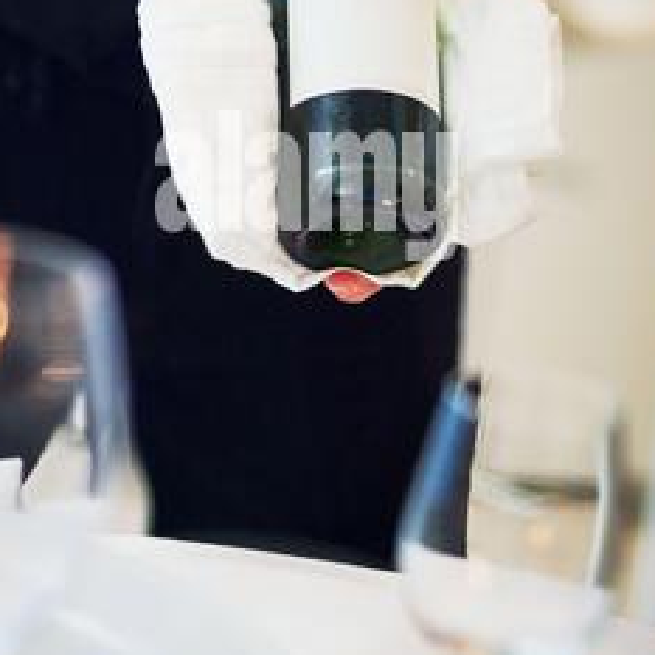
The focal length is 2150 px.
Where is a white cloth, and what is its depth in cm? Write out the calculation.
Pixel: (245, 119)
Opposite edges: (161, 113), (560, 108)
Size in pixels = sqrt((560 - 161)^2 + (113 - 108)^2) = 399 px
True size ≈ 20.8 cm
Distance from the camera = focal length * true size / size in pixels = 2150 * 20.8 / 399 = 112.1 cm
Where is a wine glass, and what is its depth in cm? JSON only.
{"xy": [510, 529], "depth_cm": 85.4}
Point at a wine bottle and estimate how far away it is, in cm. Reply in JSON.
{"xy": [355, 18], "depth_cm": 101.8}
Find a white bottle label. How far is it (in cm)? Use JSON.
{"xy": [361, 29], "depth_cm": 101.8}
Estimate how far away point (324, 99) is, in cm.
104.1
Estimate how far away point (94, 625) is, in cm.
84.8
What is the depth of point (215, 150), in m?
1.113
